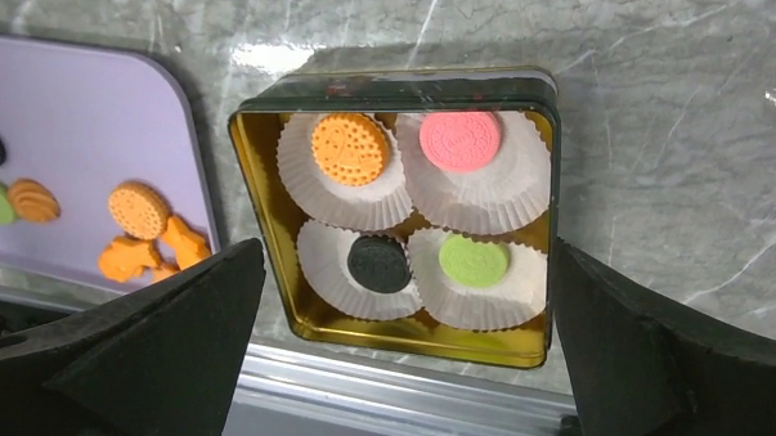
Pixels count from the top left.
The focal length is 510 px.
**Question:** If a text caption were centered exactly between the white paper cup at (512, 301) and the black cookie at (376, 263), on which side of the caption would the black cookie be: right or left?
**Answer:** left

**Question:** To drag a cursor across this photo from the black cookie to the white paper cup, which way would you move the mouse, right or left?
**Answer:** right

